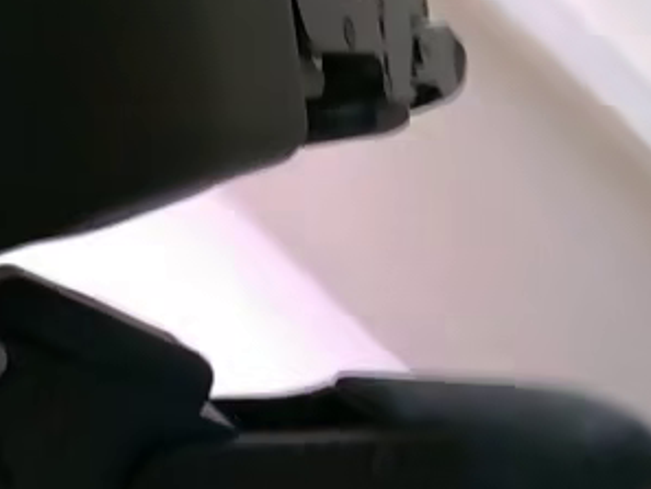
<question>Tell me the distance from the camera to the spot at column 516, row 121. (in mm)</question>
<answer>582 millimeters from the camera.</answer>
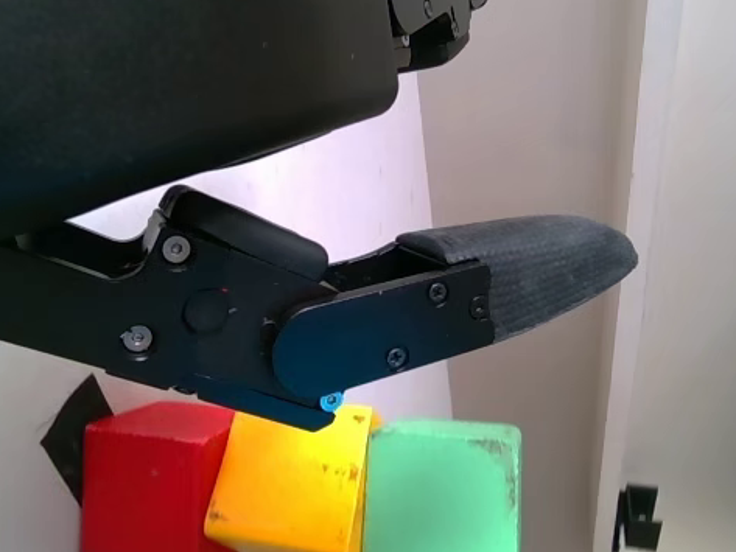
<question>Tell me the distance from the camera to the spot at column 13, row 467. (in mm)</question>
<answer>171 millimeters from the camera.</answer>
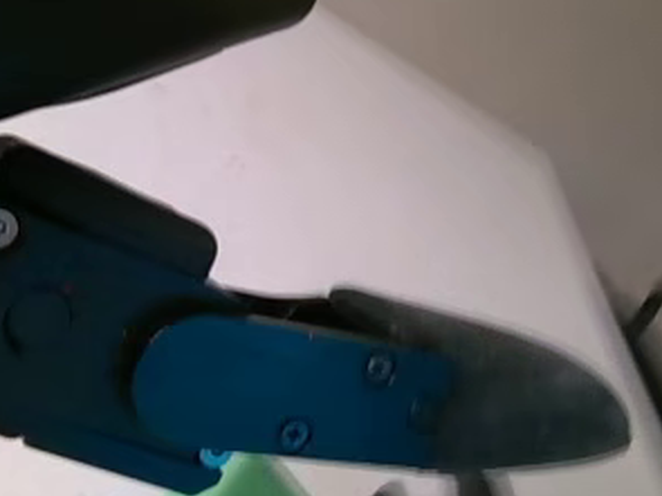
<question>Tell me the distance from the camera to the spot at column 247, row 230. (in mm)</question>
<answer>466 millimeters from the camera.</answer>
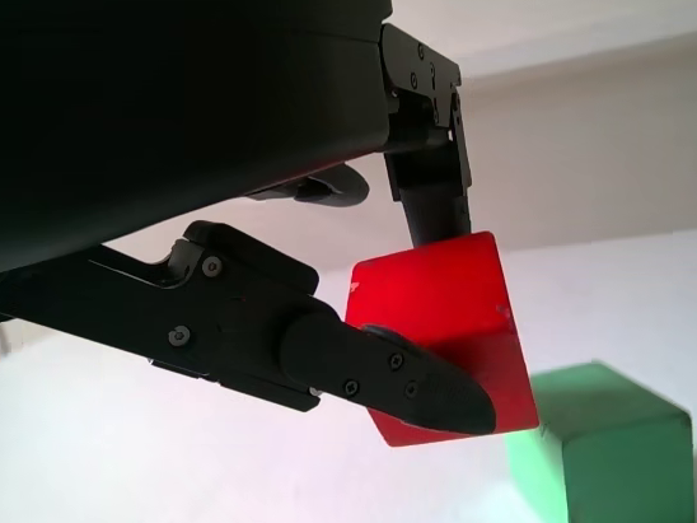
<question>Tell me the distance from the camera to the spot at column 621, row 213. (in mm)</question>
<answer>542 millimeters from the camera.</answer>
